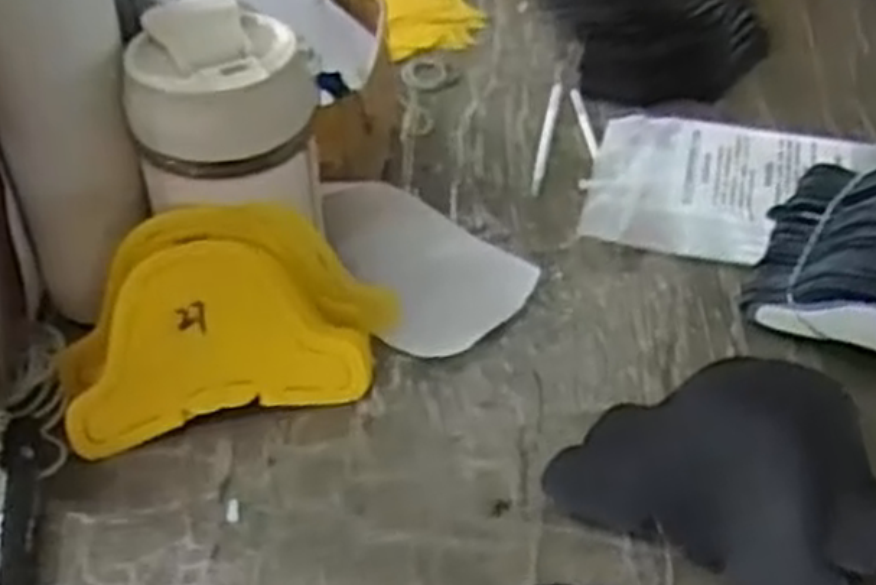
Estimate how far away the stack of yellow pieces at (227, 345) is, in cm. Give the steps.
Edge pixels: (58, 375), (396, 298)
Real size ≈ 16.9 cm
Apparent size = √((396 - 58)² + (375 - 298)²) = 347 px
Focal length ≈ 1140 px
Depth = focal length · real size / apparent size = 1140 · 16.9 / 347 = 55.5 cm
